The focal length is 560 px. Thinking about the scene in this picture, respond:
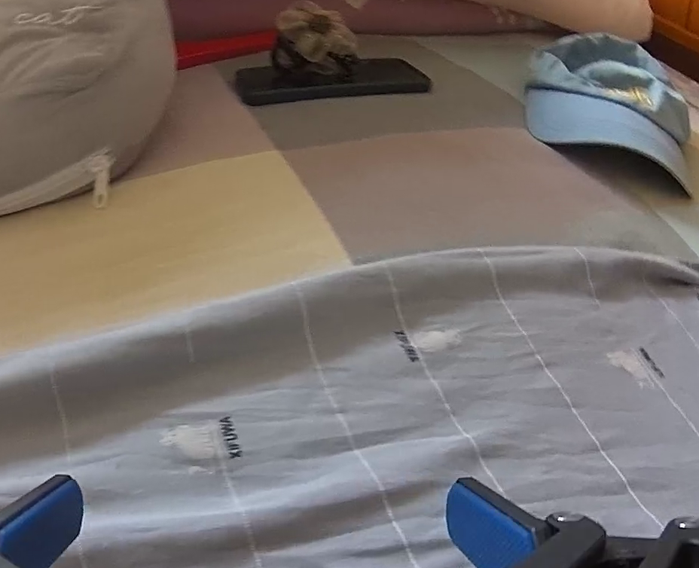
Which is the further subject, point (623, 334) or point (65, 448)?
point (623, 334)

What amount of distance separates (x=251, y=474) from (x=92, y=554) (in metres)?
0.062

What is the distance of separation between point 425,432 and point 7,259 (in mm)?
230

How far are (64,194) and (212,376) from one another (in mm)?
172

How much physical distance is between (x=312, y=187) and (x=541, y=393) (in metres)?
0.178

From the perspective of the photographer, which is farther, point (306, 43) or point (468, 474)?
point (306, 43)

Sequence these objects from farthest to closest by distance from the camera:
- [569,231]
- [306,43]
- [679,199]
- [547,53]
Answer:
1. [547,53]
2. [306,43]
3. [679,199]
4. [569,231]

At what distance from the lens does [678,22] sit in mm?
749

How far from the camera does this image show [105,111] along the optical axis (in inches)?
11.94

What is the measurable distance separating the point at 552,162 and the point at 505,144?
3.8 cm

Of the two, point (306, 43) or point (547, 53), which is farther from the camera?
point (547, 53)

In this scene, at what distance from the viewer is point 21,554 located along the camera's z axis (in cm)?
8.7

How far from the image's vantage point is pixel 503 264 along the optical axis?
0.275m

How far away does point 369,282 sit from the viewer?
249 millimetres

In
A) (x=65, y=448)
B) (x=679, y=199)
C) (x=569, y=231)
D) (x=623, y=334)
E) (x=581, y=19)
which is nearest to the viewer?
(x=65, y=448)

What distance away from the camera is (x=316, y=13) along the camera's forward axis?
434 mm

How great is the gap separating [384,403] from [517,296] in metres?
0.095

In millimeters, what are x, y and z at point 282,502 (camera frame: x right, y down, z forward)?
(-21, 73, 177)

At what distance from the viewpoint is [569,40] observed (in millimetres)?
505

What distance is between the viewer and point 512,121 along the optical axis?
44.0 centimetres

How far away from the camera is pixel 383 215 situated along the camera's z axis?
1.017 feet

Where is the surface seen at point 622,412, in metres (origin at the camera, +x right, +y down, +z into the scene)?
(0.119, 0.051, 0.217)

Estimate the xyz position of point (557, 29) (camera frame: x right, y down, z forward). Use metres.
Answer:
(0.305, -0.367, 0.709)
